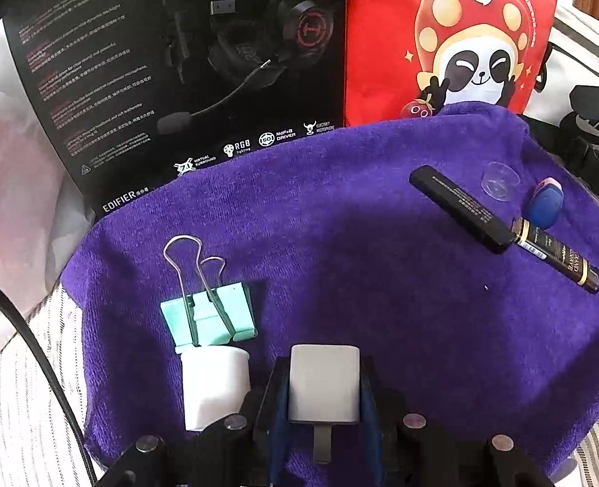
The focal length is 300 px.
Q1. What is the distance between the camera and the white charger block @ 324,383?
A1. Roughly 0.094 m from the viewpoint.

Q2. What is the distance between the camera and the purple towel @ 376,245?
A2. Roughly 0.159 m from the viewpoint.

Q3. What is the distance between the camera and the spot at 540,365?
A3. Roughly 0.106 m from the viewpoint.

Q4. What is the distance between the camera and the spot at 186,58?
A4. Roughly 0.145 m from the viewpoint.

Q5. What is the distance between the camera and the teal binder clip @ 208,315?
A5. Roughly 0.126 m from the viewpoint.

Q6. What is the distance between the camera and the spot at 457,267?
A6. Roughly 0.147 m from the viewpoint.

